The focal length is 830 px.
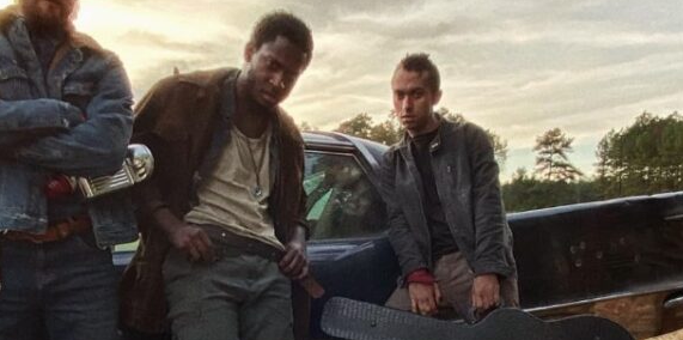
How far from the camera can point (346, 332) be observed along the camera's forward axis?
3123 mm

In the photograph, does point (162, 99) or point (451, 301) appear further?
point (451, 301)

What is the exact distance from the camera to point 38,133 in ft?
7.54

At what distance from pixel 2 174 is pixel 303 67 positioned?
1.11 m

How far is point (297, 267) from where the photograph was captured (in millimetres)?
2887

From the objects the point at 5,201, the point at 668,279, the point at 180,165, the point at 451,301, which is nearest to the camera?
the point at 5,201

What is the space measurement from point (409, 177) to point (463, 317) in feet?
1.99

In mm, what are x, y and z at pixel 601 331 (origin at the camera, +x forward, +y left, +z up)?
(3127, -934, -581)

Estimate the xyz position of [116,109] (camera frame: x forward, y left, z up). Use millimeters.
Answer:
(2451, 679, 182)

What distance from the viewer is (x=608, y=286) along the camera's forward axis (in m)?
3.87

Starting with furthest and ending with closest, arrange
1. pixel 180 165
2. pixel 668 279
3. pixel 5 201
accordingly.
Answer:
pixel 668 279 → pixel 180 165 → pixel 5 201

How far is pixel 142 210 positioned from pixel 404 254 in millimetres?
1145

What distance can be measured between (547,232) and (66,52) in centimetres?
223

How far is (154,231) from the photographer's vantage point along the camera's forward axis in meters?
2.72

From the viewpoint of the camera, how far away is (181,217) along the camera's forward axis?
9.12 feet

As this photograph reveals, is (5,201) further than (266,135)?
No

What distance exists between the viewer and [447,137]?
350 centimetres

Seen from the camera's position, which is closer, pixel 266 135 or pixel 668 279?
pixel 266 135

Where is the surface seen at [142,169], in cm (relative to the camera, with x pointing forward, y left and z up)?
(255, 62, 0)

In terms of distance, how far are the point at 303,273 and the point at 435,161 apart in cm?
87

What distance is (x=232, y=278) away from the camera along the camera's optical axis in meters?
2.73

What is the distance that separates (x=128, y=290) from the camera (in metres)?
2.71

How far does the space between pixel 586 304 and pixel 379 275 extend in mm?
1001
